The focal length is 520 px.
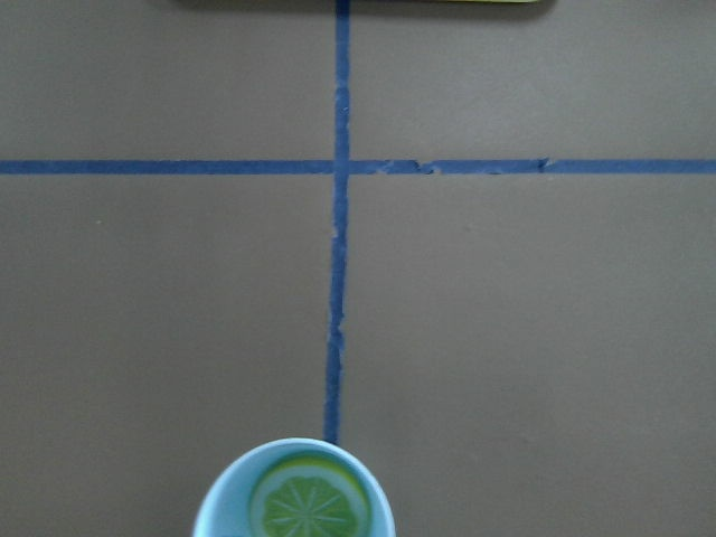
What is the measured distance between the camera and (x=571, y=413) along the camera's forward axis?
28.9 cm

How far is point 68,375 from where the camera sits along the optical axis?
0.298 m

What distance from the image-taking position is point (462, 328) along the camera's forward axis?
0.302 metres

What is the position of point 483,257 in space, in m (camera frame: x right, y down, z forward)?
(0.075, -0.005, 0.313)

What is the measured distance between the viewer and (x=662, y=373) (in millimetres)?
294

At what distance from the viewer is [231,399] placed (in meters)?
0.293

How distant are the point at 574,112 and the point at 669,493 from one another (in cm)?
23.4

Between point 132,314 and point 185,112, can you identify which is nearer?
point 132,314

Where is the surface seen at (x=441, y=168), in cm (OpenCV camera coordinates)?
(5.2, -6.3, 33.0)

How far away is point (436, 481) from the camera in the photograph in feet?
0.920

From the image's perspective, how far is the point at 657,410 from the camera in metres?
0.289

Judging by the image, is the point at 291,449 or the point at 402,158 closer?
the point at 291,449

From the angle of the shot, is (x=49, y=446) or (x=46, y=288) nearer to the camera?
(x=49, y=446)

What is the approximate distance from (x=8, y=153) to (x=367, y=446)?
0.295 meters

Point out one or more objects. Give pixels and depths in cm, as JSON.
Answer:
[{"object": "lemon slice", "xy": [308, 505], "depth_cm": 27.0}]

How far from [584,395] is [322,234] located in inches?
7.00

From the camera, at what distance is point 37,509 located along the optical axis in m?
0.279

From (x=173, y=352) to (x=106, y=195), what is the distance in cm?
11.2
